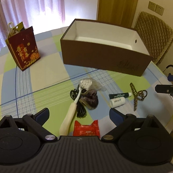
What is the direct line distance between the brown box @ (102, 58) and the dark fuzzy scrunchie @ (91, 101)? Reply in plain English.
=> Somewhere around 16.2 cm.
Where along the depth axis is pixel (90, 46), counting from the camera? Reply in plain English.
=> 31.1 cm.
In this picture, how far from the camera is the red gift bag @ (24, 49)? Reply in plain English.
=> The red gift bag @ (24, 49) sits about 30.3 cm away.
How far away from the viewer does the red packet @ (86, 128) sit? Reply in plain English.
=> About 23.9 cm.
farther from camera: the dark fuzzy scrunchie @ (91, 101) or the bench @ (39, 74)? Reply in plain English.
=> Farther: the bench
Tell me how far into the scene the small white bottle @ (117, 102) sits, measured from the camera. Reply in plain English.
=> Somewhere near 28.8 cm.
